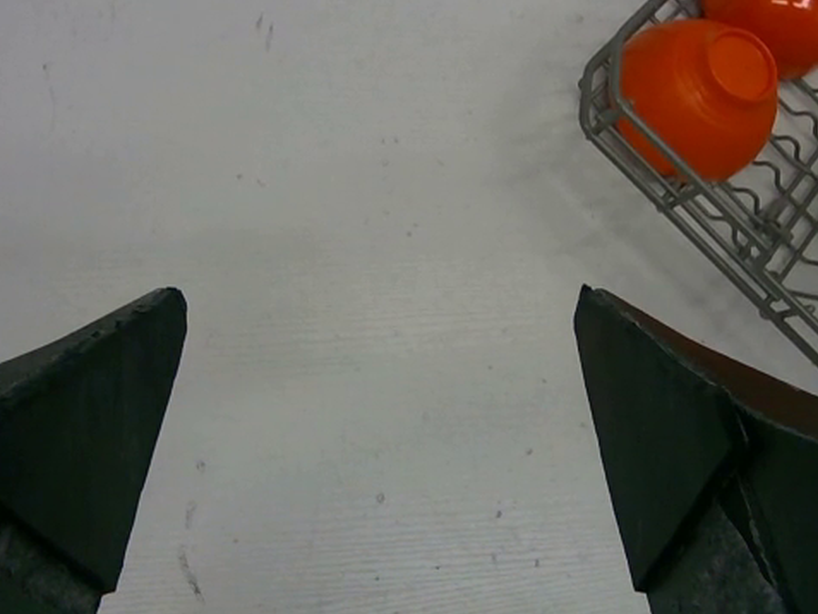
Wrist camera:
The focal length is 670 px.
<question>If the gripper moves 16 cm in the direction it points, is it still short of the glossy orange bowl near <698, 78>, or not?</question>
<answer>Yes.</answer>
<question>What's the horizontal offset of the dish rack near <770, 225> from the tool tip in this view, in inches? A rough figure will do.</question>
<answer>Right 10 in.</answer>
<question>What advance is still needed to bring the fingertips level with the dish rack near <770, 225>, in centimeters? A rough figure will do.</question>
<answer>About 20 cm.</answer>
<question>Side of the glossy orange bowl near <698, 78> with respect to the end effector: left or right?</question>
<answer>Right.</answer>
